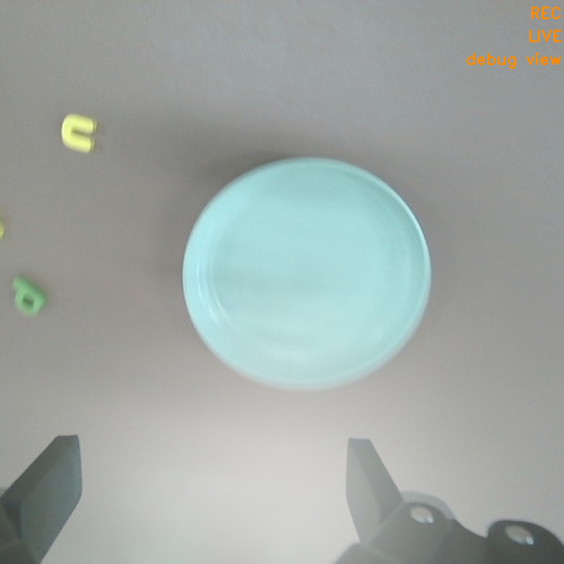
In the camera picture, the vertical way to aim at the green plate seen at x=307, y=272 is up.
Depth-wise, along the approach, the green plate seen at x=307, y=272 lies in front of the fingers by 9 inches.
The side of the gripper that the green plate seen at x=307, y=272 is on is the right.
